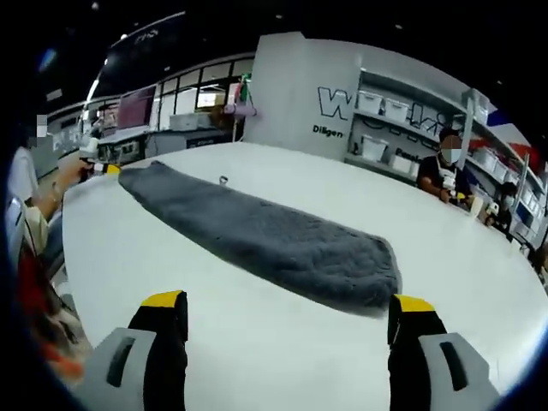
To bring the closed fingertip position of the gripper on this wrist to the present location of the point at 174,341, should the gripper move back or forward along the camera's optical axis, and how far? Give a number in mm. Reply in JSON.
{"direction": "back", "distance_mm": 69}

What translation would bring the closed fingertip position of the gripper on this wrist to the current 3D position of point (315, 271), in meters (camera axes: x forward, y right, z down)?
(0.067, 0.024, 0.010)

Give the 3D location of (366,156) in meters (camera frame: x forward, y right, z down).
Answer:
(2.005, 1.024, -0.716)

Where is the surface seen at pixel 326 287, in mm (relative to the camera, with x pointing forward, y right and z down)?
(181, 46, 80)

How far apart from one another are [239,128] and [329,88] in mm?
1560

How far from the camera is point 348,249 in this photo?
9.44 inches

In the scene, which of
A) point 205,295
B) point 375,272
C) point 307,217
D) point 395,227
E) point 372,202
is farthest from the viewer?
point 372,202

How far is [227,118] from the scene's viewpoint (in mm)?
2535

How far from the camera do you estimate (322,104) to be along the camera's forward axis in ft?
7.591

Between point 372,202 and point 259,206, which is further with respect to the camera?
point 372,202

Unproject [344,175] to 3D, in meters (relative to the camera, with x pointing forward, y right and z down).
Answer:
(0.735, 0.258, -0.166)

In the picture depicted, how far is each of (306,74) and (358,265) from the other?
2958mm

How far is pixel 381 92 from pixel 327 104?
0.853m

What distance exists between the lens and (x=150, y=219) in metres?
0.259

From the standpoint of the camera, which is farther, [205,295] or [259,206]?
[259,206]

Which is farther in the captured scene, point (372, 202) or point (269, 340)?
point (372, 202)

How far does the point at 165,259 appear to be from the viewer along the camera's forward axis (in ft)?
0.637

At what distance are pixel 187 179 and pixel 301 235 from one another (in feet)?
1.077

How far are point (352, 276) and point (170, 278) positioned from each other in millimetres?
211

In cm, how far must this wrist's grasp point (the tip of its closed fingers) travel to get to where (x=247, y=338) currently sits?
7.2

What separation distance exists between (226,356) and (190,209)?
241 mm

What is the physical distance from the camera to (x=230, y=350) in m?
0.118

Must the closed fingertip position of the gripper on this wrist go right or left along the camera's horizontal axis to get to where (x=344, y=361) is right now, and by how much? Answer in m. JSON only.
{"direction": "right", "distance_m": 0.044}

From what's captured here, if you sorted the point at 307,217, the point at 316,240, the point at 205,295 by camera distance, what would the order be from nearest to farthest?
the point at 205,295 → the point at 316,240 → the point at 307,217

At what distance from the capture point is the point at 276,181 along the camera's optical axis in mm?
505

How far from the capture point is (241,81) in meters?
2.069

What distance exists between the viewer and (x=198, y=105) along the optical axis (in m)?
3.627
